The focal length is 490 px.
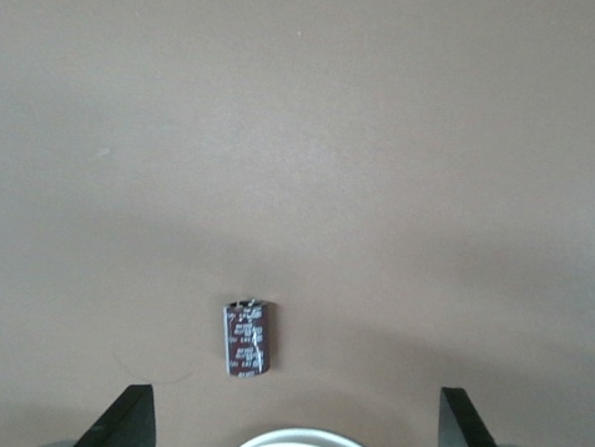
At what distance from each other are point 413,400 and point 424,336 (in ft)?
0.148

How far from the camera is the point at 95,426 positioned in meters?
0.125

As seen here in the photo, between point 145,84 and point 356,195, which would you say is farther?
point 145,84

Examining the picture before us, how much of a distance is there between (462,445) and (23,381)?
38.2 centimetres

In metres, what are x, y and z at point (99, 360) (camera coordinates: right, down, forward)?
(-0.151, 0.104, 0.376)

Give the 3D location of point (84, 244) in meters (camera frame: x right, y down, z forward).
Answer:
(-0.161, 0.016, 0.374)

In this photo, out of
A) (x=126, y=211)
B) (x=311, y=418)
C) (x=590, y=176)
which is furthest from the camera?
(x=126, y=211)

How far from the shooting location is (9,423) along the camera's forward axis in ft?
1.300

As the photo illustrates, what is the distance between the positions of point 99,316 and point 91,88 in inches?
6.72

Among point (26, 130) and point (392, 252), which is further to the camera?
point (26, 130)

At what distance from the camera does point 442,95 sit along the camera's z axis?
0.311m

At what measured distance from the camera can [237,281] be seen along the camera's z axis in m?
0.348

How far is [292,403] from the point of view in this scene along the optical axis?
1.124ft

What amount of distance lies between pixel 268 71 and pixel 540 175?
0.193 m

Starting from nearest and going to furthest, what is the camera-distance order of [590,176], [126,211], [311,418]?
[590,176]
[311,418]
[126,211]

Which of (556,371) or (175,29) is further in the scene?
(175,29)

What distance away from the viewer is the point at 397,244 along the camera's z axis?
12.65 inches

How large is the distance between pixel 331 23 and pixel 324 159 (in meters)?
0.091

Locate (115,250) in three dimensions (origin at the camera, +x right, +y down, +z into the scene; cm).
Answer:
(-13.5, 2.0, 36.8)

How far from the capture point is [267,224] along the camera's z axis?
13.43 inches

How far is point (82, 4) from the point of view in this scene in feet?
1.200

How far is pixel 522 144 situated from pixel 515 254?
0.071m

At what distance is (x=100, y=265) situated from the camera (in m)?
0.372
